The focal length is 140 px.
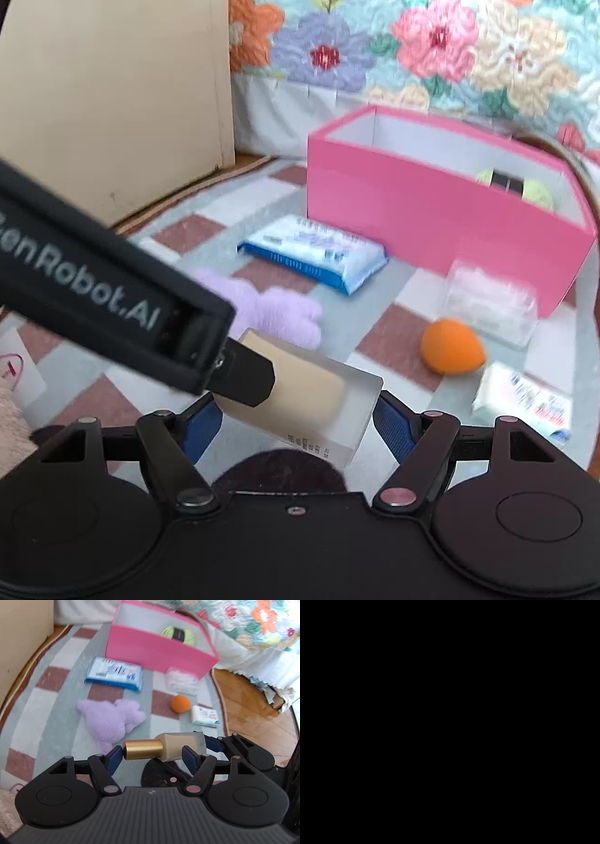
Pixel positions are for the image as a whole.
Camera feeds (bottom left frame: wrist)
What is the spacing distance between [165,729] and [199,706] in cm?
13.5

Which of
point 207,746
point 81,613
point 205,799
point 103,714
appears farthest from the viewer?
point 81,613

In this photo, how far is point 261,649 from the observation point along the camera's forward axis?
385 millimetres

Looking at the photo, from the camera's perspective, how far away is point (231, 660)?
47.1 centimetres

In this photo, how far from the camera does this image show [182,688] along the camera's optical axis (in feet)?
1.122

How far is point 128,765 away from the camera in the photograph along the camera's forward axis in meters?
0.224

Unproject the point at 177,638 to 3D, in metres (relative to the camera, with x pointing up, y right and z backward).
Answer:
(0.242, 0.084, -0.386)

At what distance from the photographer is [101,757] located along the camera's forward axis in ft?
0.339

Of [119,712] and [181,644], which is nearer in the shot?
[119,712]

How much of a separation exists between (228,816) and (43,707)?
29.5cm

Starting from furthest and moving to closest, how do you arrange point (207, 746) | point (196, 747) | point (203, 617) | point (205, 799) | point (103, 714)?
point (203, 617) > point (103, 714) > point (207, 746) > point (196, 747) > point (205, 799)

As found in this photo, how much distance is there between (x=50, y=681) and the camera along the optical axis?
236 mm

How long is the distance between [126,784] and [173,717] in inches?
6.84

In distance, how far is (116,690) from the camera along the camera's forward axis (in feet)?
0.939

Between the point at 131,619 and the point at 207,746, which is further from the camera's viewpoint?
the point at 131,619

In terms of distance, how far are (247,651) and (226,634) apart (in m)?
0.117

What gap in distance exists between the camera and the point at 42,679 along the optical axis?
0.230 m

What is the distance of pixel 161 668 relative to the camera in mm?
350

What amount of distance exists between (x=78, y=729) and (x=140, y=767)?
127 millimetres

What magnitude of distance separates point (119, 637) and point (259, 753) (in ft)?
1.057

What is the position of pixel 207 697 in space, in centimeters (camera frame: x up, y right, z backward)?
(5.3, 16.9, -39.2)

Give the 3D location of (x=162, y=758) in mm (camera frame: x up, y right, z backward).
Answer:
(-48, 13, -154)

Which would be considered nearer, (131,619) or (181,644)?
(181,644)
